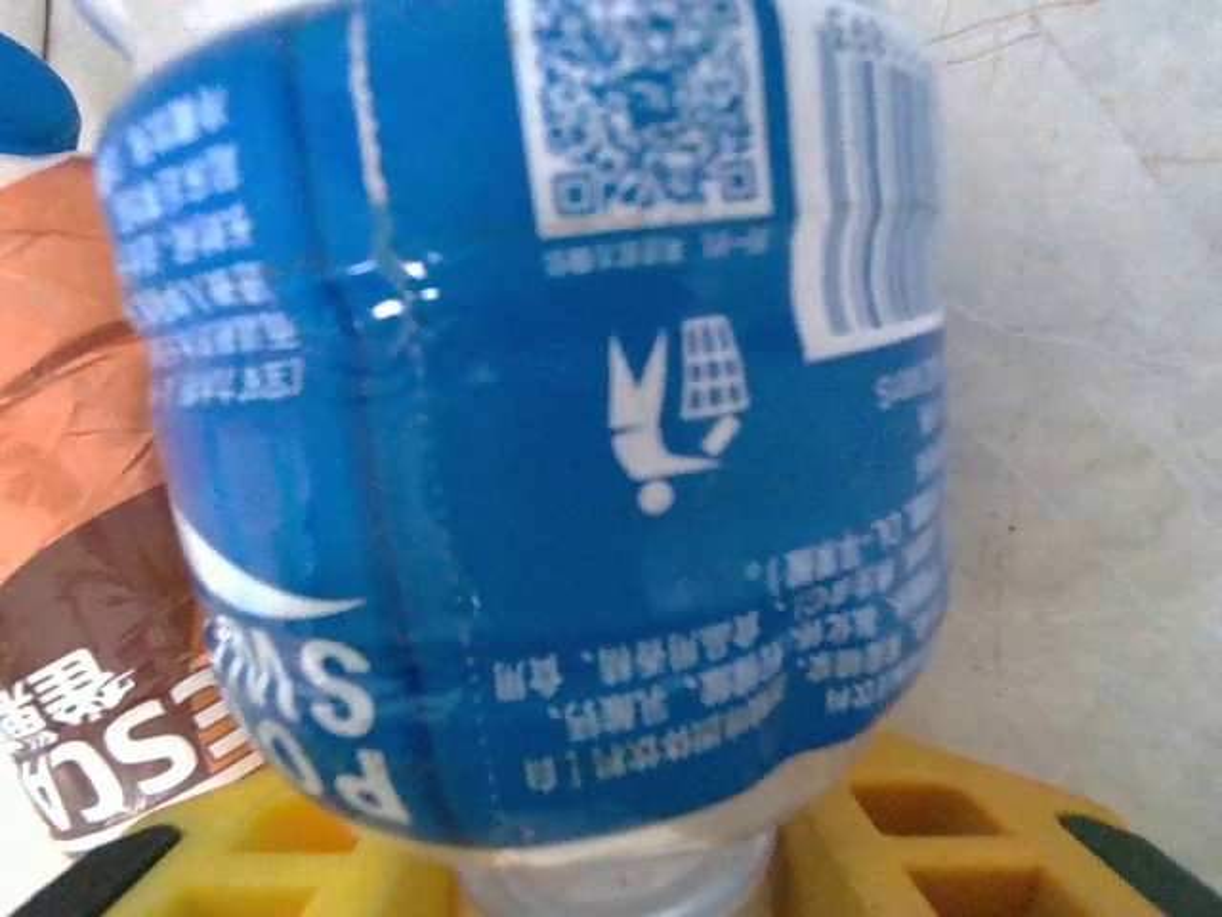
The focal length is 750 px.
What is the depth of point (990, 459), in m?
0.080
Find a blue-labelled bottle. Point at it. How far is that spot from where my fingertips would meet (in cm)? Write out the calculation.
Where the fingertips would meet: pixel (614, 744), depth ≈ 9.3 cm
Blue-labelled bottle: pixel (573, 478), depth ≈ 4.5 cm
Ahead = object depth − fingertip depth = 4.5 − 9.3 = -4.8 cm
Right of the fingertips ≈ -0.3 cm
Down from the fingertips ≈ -3.4 cm
Distance = √(ahead² + right² + down²) = √((-4.8)² + (-0.3)² + (-3.4)²) = 5.9 cm
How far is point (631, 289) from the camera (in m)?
0.044
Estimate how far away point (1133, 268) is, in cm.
7.1
